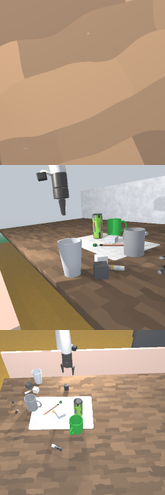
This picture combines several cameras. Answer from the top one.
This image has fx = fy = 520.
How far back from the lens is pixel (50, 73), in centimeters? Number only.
29.5
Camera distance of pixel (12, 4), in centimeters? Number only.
28.6
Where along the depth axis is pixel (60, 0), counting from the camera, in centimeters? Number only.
29.0
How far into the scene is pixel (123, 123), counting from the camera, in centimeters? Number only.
30.5
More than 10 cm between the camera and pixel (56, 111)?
Yes.
